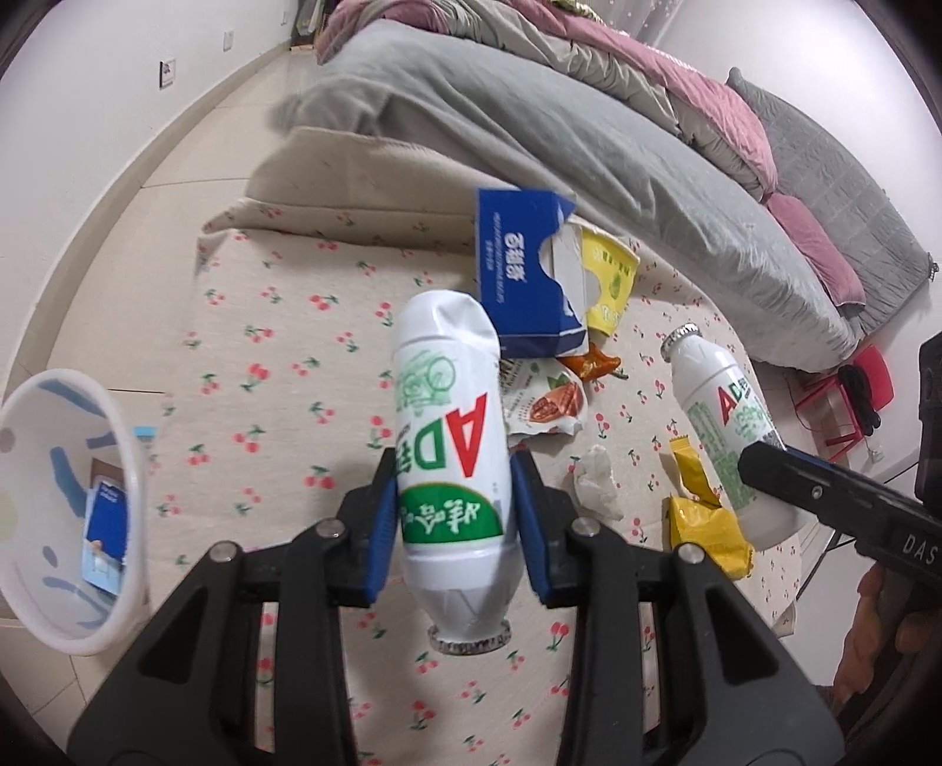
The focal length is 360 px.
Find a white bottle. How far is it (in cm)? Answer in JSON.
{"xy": [463, 565], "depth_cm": 8.6}
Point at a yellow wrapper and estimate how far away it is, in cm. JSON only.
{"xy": [701, 522], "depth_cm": 19.9}
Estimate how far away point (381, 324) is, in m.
0.221
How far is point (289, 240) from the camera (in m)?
0.222
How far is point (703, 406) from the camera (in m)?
0.135
